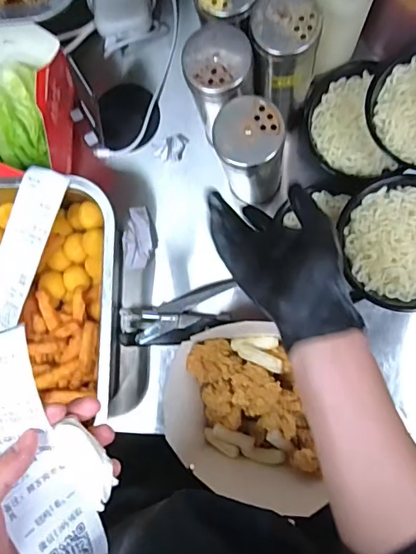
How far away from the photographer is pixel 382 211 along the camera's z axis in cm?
51.2

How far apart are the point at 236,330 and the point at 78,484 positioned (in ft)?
0.86

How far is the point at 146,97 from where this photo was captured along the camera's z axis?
620mm

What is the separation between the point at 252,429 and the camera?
56.7cm

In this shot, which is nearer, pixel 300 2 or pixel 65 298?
pixel 300 2

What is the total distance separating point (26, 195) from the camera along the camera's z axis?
0.54 metres

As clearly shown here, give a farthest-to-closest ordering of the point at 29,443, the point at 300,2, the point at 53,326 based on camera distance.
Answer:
the point at 53,326 → the point at 300,2 → the point at 29,443

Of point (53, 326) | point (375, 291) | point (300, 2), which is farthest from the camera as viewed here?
point (53, 326)

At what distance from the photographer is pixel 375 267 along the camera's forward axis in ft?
1.69

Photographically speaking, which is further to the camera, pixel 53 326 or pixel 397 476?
pixel 53 326

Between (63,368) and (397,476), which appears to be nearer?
(397,476)

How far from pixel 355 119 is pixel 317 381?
333 mm

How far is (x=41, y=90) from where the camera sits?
0.51 meters

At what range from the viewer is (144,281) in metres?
0.70

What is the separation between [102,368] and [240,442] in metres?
0.18

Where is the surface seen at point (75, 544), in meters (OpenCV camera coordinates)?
(-0.091, 0.183, 0.338)

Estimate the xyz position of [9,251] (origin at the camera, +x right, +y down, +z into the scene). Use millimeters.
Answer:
(-229, -30, 548)

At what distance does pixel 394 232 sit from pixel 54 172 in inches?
14.86

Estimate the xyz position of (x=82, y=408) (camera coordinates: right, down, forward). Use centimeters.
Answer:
(-8.6, 8.9, 33.1)

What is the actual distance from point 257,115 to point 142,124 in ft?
0.82

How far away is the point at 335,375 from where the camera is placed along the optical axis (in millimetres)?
365

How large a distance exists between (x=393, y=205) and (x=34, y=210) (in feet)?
1.29

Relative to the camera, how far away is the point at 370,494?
1.139ft
